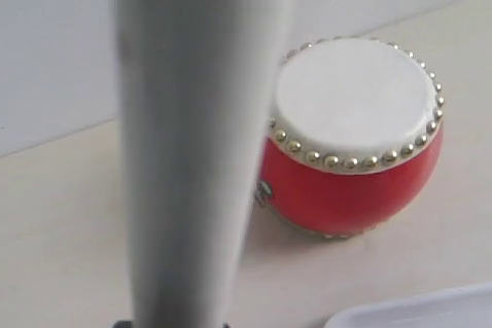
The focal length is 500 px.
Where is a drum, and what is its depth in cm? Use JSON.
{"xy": [352, 146], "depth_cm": 33.3}
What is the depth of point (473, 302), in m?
0.37
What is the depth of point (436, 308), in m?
0.37
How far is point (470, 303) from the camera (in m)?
0.37
